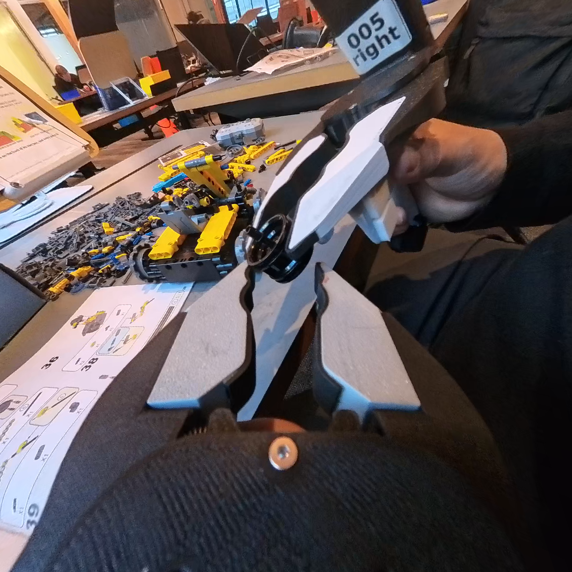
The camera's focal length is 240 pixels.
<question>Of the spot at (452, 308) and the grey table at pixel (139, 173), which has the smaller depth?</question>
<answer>the spot at (452, 308)</answer>
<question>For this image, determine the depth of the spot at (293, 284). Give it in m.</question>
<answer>about 0.209 m</answer>
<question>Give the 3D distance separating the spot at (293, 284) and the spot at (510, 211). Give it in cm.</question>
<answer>about 19.6 cm</answer>
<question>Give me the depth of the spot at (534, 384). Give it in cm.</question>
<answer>about 11.9 cm</answer>
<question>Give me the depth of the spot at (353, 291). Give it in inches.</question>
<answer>about 4.1 in</answer>
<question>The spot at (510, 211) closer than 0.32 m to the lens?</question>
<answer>yep</answer>
